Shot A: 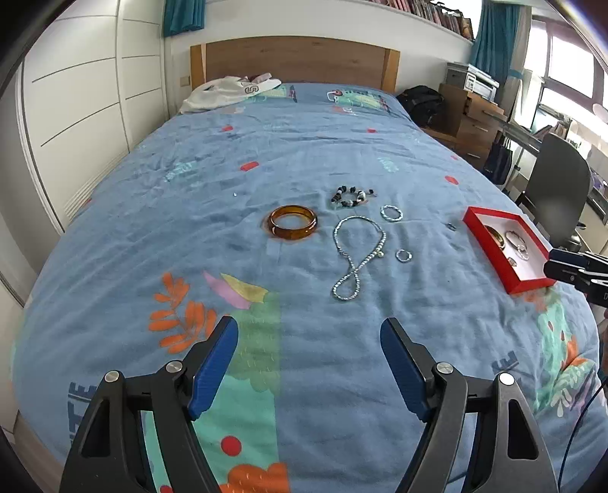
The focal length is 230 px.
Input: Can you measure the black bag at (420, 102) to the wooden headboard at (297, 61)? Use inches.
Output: 37.3 inches
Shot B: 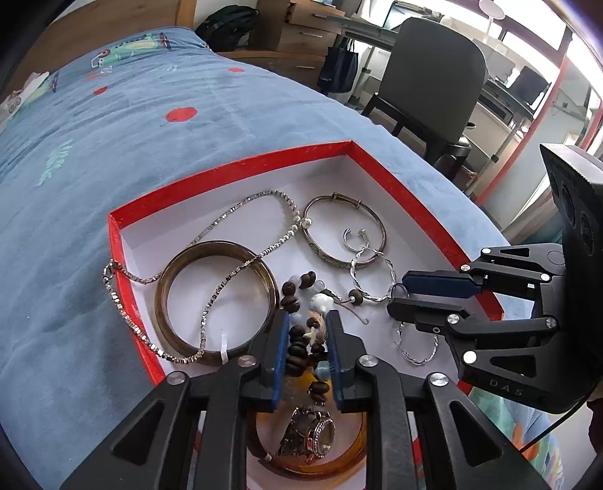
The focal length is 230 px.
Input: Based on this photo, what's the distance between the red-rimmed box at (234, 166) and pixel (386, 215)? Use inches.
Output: 5.2 inches
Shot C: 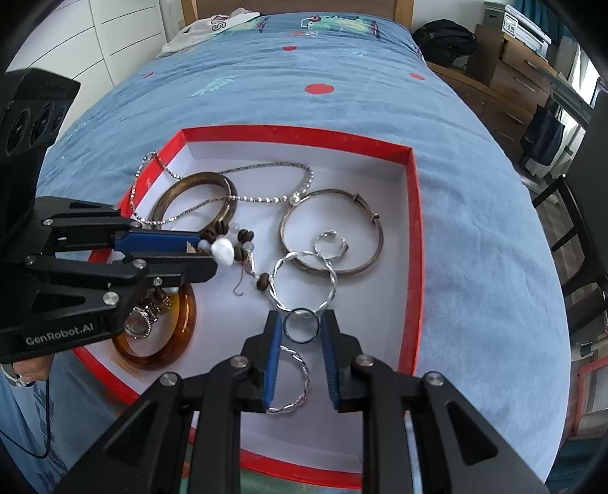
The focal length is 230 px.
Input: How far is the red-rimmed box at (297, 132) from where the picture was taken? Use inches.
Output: 6.4 inches
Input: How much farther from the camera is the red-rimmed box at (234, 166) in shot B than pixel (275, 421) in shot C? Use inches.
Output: 1.7 inches
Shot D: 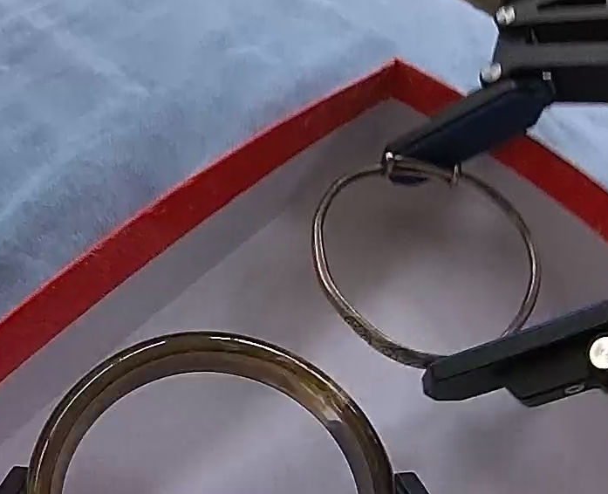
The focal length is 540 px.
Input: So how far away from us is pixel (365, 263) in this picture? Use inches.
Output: 6.6 inches
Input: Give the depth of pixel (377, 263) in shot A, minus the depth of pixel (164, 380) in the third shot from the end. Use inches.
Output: 9.9 inches
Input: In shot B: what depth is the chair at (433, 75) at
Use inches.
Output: 21.7 inches
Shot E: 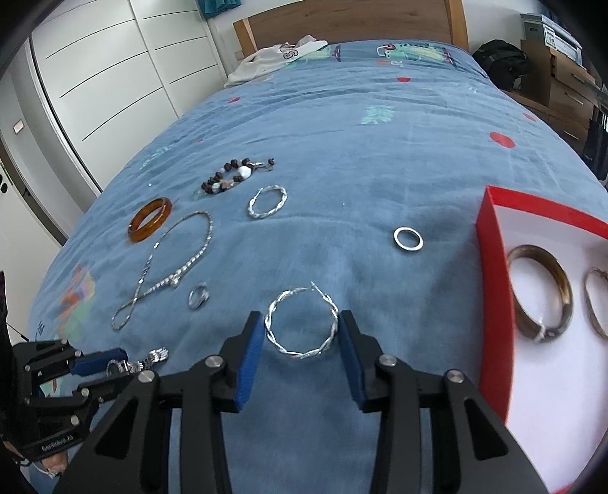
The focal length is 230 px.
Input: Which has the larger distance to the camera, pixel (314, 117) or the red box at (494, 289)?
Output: Pixel (314, 117)
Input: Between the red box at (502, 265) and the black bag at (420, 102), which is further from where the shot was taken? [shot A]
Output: The black bag
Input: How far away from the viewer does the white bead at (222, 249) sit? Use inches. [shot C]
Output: 5.2 inches
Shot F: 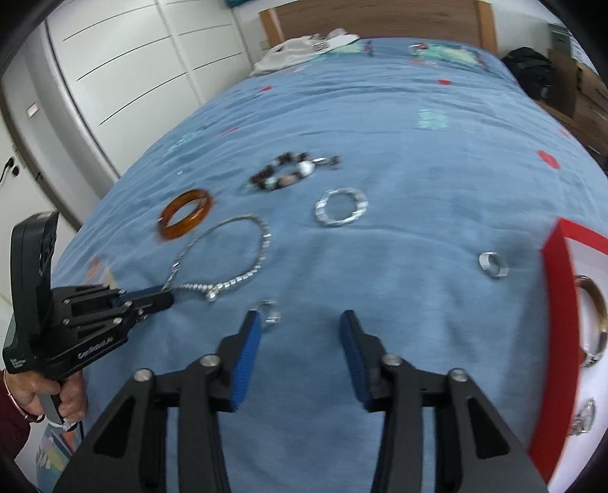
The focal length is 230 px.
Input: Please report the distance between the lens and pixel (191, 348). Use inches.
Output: 5.8 inches
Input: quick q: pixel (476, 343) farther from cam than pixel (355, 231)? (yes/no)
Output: No
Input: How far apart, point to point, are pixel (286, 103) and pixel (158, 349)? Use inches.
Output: 18.9 inches
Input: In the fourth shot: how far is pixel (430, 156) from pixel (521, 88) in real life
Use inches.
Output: 1.5 inches
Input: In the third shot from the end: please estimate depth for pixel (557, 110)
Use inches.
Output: 10.0 inches
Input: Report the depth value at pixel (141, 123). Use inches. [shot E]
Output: 36.3 inches
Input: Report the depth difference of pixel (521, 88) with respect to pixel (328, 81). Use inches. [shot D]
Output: -2.9 inches
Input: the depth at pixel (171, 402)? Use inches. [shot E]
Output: 2.4 inches
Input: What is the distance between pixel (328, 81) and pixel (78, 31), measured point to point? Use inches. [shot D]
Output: 4.7 inches
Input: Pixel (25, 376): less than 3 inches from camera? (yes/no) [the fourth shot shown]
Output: No
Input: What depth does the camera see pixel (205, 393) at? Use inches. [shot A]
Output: 2.6 inches
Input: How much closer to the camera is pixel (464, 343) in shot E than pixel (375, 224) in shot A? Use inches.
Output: 10.6 inches
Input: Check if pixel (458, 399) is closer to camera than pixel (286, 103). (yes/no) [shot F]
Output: Yes
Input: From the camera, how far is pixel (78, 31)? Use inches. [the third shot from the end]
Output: 9.0 inches
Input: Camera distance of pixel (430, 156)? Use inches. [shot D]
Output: 6.5 inches
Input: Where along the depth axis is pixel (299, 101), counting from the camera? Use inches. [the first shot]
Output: 42.9 inches
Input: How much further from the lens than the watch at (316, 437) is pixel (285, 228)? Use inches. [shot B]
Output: 3.3 inches
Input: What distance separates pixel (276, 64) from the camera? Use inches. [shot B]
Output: 42.8 inches
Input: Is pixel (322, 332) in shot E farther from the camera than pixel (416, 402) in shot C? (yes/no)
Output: Yes
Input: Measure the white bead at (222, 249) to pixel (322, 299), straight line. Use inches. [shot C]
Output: 2.6 inches
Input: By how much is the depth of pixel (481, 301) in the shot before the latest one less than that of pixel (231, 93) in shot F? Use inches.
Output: 25.8 inches
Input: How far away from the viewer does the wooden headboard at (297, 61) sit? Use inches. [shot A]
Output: 48.4 inches
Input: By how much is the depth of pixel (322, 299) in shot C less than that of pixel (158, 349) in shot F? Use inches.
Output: 0.8 inches
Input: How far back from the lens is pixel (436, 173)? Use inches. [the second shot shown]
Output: 11.7 inches
